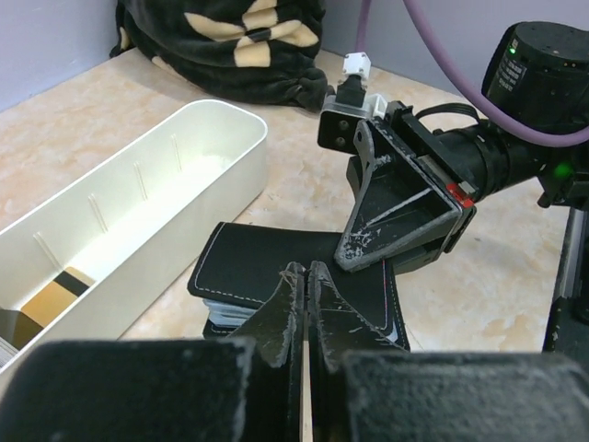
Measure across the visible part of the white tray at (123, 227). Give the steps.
Actual span ≈ 12.5 cm
Opposite edges: (51, 198), (133, 321)
Apparent span = √((133 - 51)² + (321 - 198)²) = 148 px
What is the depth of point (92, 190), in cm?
36.2
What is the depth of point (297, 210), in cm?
45.0
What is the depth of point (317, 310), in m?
0.100
